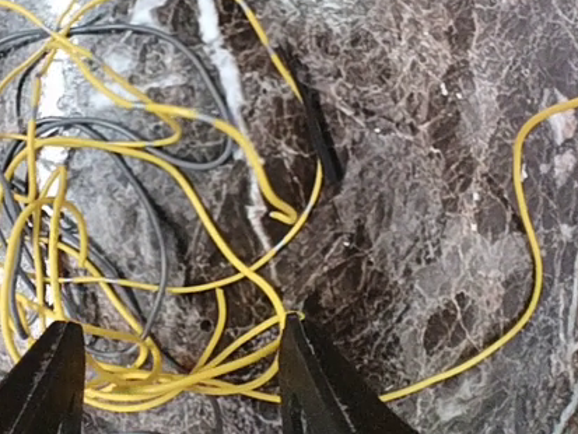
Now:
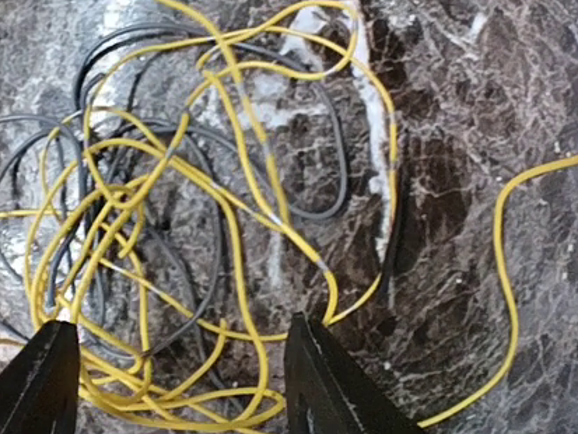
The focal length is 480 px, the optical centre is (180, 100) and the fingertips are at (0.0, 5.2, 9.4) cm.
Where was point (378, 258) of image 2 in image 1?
[251, 227]
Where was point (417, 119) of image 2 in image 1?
[276, 78]
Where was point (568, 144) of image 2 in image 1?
[457, 85]
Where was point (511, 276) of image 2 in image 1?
[408, 233]
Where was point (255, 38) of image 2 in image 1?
[103, 19]
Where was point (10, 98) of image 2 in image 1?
out of view
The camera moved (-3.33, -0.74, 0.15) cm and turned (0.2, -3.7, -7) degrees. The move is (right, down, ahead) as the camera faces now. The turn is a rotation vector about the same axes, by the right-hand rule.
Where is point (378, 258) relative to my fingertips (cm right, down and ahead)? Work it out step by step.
Match in image 1: (251, 227)
Lens distortion: too large to triangulate
Depth by eye ≈ 12.4 cm
Right of the camera ≈ 5.7 cm
Down from the camera ≈ 4.5 cm
From the fingertips = (right, down, depth) - fingertips = (5.7, 4.5, 12.4) - (0.0, 5.2, 9.4) = (5.7, -0.7, 3.0) cm
Between the fingers? no
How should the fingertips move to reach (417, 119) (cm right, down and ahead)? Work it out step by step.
Match in image 1: (276, 78)
Lens distortion: too large to triangulate
Depth by eye ≈ 12.8 cm
Right of the camera ≈ 6.9 cm
Down from the camera ≈ 0.6 cm
From the fingertips = (right, down, depth) - fingertips = (6.9, 0.6, 12.8) - (0.0, 5.2, 9.4) = (6.9, -4.6, 3.4) cm
Between the fingers? no
